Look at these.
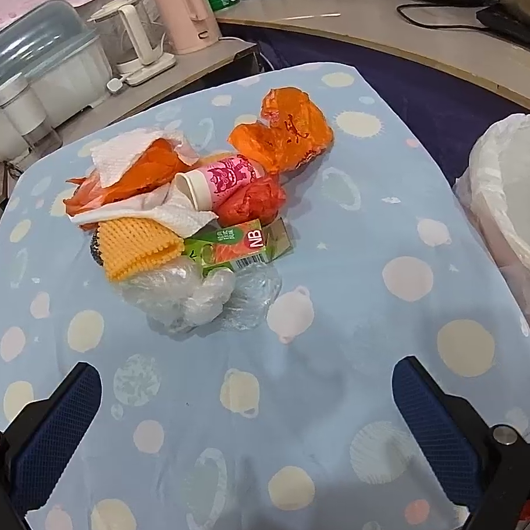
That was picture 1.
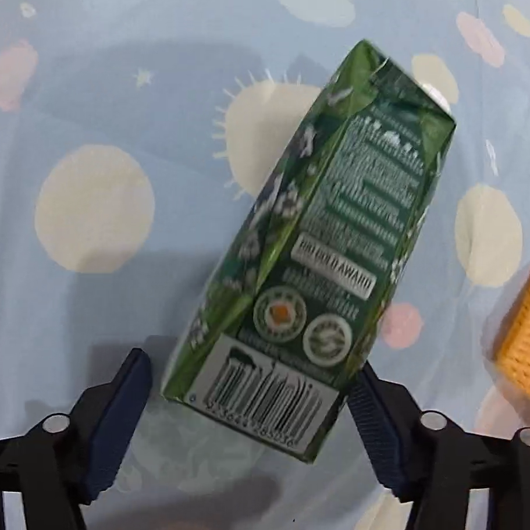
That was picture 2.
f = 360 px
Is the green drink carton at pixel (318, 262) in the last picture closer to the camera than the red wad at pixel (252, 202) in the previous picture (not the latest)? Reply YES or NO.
YES

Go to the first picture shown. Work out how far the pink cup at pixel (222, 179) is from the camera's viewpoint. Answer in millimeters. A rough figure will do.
~346 mm

